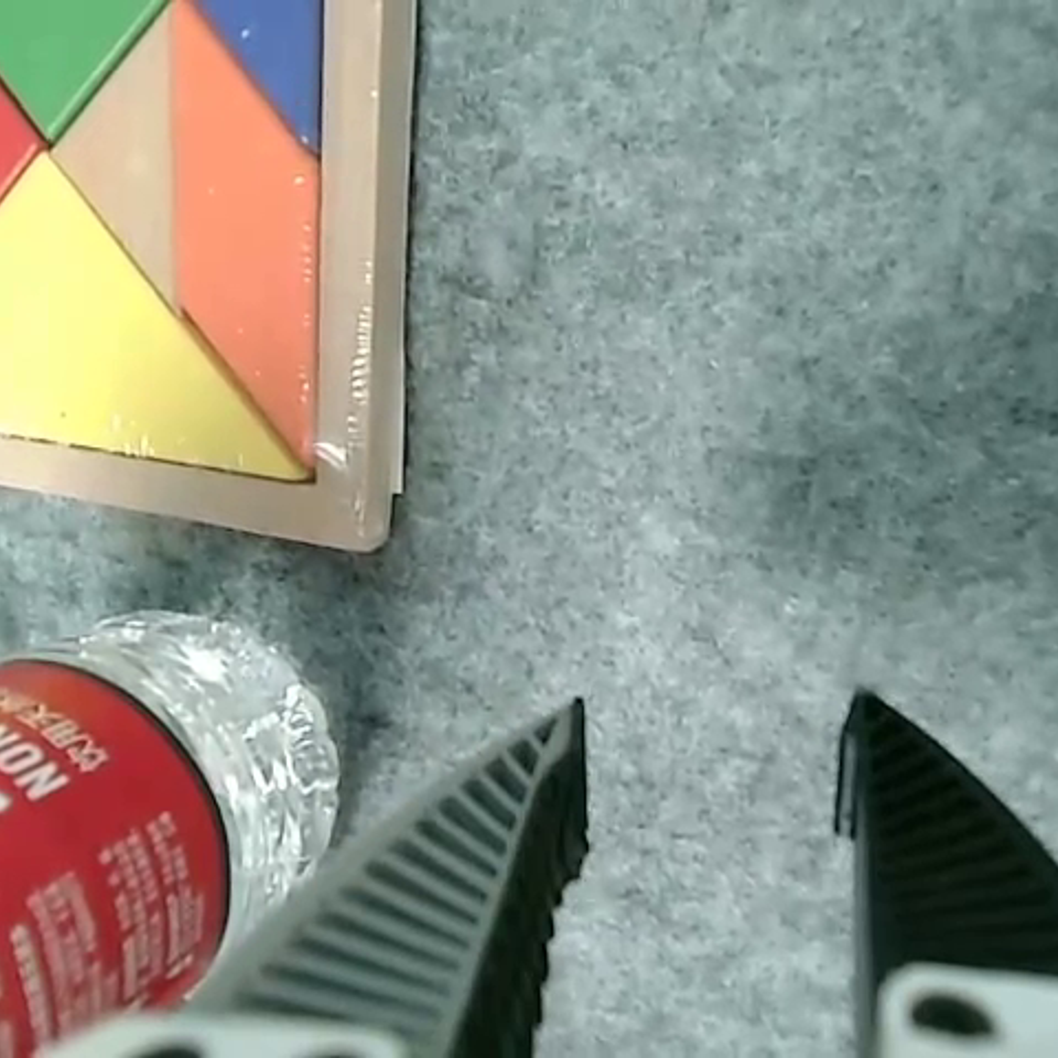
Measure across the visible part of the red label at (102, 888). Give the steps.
Physical size ≈ 4.4 cm
Edges: (102, 682), (102, 1012)
Size in pixels = 1012 − 682 = 330 px
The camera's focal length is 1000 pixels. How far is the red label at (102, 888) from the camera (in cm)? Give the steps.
Depth = focal length × physical size ÷ size in pixels = 1000 × 4.4 ÷ 330 = 13.3 cm
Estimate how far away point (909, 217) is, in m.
0.14
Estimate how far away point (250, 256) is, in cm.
15.3
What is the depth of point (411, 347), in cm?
16.0
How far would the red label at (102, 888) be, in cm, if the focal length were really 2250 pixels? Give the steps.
Depth = focal length × physical size ÷ size in pixels = 2250 × 4.4 ÷ 330 = 30.0 cm
